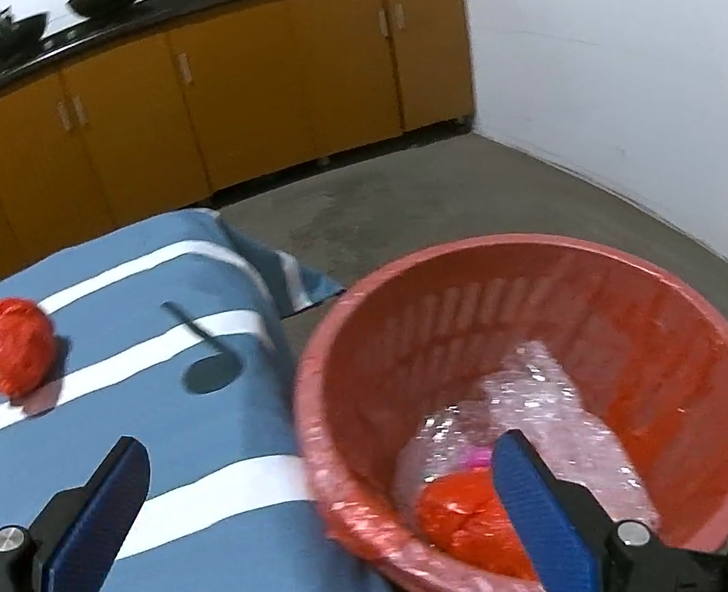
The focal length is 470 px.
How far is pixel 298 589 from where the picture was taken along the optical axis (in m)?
0.155

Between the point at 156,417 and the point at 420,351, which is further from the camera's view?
the point at 420,351

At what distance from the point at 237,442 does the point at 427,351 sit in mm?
189

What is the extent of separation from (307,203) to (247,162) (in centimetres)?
28.2

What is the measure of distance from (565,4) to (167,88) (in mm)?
1323

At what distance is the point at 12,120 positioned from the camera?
3.749ft

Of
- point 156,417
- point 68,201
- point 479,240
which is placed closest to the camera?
point 156,417

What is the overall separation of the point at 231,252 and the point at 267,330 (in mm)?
145

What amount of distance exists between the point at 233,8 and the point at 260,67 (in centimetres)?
23.7

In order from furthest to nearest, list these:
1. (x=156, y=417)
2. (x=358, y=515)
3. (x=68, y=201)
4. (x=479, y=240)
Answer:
1. (x=68, y=201)
2. (x=479, y=240)
3. (x=156, y=417)
4. (x=358, y=515)

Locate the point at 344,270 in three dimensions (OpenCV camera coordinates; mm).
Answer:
(-51, -68, 1249)

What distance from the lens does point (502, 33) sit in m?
1.522

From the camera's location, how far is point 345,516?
17.9 centimetres

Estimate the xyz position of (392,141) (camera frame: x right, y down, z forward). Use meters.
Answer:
(0.126, -0.640, 1.893)

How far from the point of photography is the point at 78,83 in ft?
3.938

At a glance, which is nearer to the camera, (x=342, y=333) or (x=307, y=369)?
(x=307, y=369)

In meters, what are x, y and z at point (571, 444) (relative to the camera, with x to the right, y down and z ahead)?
(0.136, 0.094, 0.274)

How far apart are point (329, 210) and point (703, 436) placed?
1.391 metres

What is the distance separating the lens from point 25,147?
1.209 m

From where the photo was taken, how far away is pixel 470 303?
0.365 metres

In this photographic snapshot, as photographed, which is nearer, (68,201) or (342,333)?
(342,333)

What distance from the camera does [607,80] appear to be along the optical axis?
120.9 centimetres

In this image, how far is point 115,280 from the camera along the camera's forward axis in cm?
37.4
